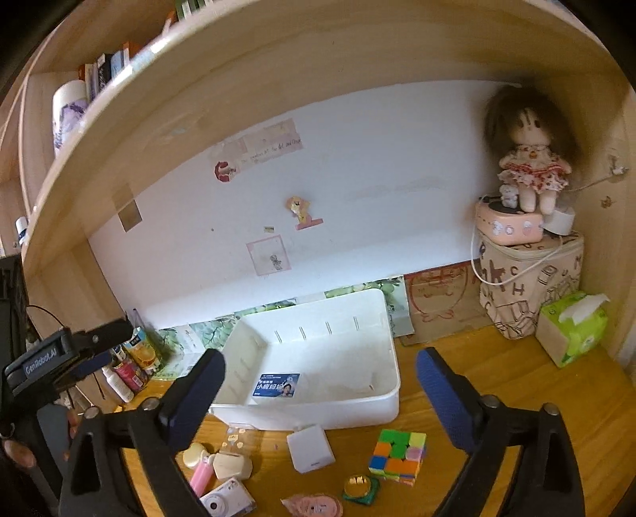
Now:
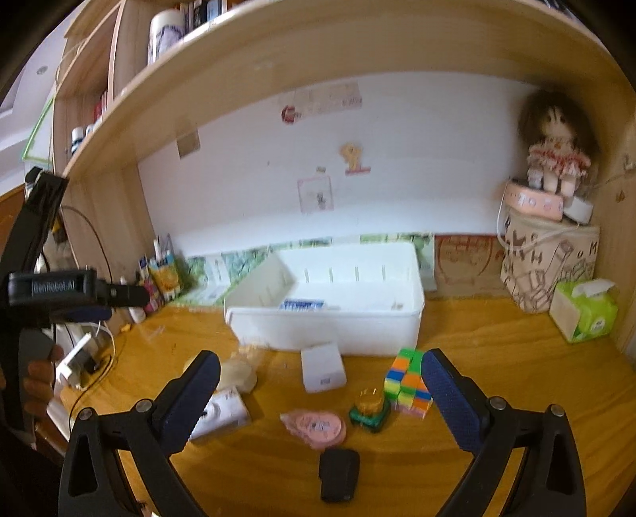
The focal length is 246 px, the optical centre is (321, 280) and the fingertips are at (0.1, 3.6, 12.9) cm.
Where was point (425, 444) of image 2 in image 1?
[416, 508]
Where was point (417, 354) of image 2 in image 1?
[399, 435]
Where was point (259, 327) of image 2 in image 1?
[242, 416]
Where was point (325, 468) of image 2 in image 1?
out of view
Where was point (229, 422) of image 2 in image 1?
[238, 510]
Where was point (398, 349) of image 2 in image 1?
[380, 425]
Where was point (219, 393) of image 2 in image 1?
[221, 485]
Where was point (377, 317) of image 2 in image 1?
[353, 404]
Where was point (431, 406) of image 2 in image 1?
[419, 472]
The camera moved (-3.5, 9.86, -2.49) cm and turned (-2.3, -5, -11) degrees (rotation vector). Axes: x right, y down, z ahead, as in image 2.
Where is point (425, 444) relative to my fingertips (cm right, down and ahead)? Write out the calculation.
Match in image 1: (416, 508)
Lens distortion: too large to triangulate
Depth by eye ≈ 19.9 cm
Right of the camera ≈ 10.9 cm
Down from the camera ≈ 17.2 cm
From the fingertips = (right, down, depth) - fingertips = (10.9, 17.2, 19.9) - (0.1, 3.6, 12.9) = (10.8, 13.6, 7.0) cm
Would the fingertips close on that exact spot? no
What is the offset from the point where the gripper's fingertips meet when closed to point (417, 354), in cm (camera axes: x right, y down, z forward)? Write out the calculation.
Match in image 1: (399, 435)
Lens distortion: too large to triangulate
Depth by eye ≈ 25.4 cm
Right of the camera ≈ 10.9 cm
Down from the camera ≈ 8.3 cm
From the fingertips = (right, down, depth) - fingertips = (10.9, 8.3, 25.4) - (0.1, 3.6, 12.9) = (10.8, 4.7, 12.5) cm
Would the fingertips close on that exact spot? no
